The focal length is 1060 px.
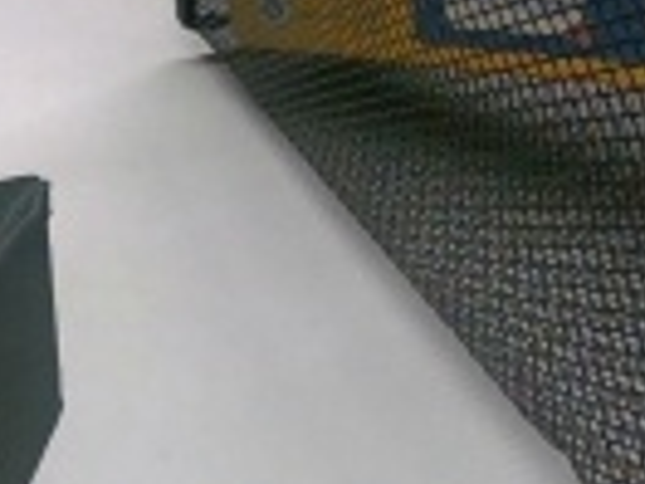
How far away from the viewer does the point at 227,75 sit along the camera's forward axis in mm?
358

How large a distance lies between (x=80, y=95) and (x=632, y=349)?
0.207m

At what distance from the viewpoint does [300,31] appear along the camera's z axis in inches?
11.74

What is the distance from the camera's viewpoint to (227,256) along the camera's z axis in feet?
0.899

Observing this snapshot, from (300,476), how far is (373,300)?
0.198ft

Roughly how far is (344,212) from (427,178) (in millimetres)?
42

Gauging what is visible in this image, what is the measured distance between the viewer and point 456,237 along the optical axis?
248mm

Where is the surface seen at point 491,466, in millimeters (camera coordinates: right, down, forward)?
(35, 47, 219)

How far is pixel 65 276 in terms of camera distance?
0.869 ft

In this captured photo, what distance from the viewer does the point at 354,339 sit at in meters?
0.250

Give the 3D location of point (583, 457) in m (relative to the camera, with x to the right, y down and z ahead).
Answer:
(0.053, 0.044, 0.215)

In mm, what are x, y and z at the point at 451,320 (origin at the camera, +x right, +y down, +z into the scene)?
(30, 19, 251)

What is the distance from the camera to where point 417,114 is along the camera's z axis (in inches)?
10.07

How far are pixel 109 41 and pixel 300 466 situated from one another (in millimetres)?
209

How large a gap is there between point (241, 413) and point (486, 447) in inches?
2.07

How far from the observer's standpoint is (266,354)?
244mm

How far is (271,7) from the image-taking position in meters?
0.310
